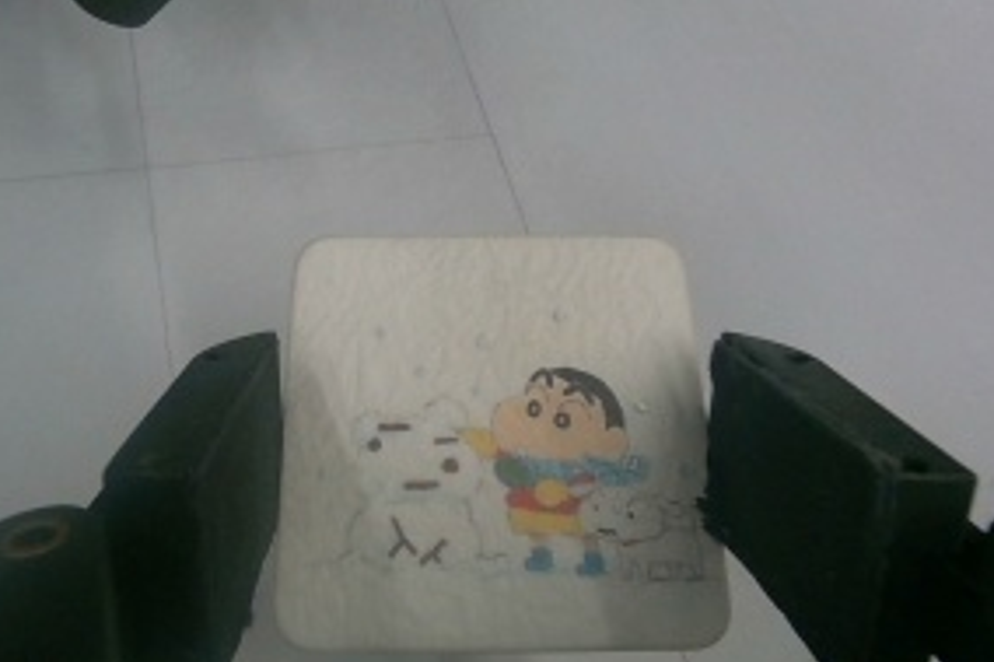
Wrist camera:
How far does the coaster at pixel (495, 474) lie from the point of view of this shot?
roughly 0.086 m
Give your best guess for how wide the coaster at pixel (495, 474) is.
roughly 0.048 m
